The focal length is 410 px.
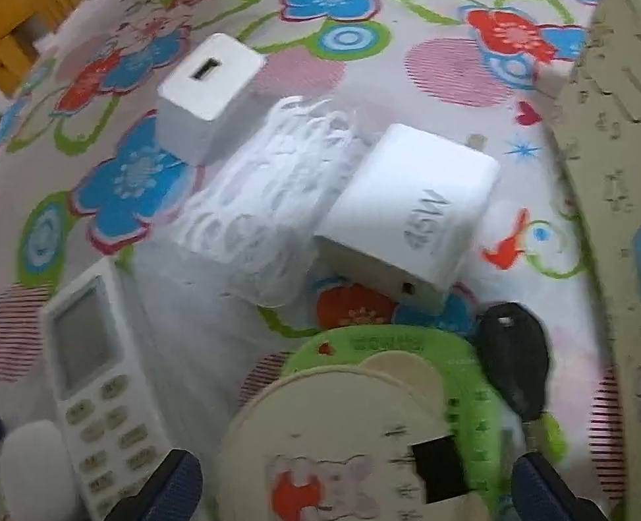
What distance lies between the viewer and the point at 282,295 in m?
0.141

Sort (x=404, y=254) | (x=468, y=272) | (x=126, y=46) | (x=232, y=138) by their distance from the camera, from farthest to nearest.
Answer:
(x=126, y=46) > (x=232, y=138) > (x=468, y=272) > (x=404, y=254)

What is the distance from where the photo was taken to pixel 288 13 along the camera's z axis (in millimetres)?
245

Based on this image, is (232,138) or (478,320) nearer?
(478,320)

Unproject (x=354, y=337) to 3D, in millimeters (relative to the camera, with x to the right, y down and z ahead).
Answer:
(11, 25, 129)

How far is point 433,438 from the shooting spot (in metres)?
0.101

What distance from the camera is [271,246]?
0.459ft

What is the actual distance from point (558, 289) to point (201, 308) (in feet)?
0.446

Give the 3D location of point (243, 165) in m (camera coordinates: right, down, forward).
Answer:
(-0.029, -0.037, 0.151)

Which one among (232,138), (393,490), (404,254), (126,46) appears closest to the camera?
(393,490)

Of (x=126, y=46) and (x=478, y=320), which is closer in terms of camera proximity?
(x=478, y=320)

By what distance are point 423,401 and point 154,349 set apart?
0.104 meters

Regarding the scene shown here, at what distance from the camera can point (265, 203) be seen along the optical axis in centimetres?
14.6

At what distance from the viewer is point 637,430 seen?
0.293ft

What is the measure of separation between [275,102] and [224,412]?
0.150 meters

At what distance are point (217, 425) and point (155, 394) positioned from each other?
25 millimetres

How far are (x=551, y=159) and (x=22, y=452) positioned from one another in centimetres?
26.4

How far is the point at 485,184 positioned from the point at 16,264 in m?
0.241

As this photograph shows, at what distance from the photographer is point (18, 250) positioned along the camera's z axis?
194mm

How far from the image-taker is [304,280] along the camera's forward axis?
15.0cm

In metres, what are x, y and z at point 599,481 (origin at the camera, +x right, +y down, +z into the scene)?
(0.096, 0.071, 0.099)

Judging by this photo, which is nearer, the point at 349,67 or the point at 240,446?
the point at 240,446

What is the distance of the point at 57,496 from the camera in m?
0.114
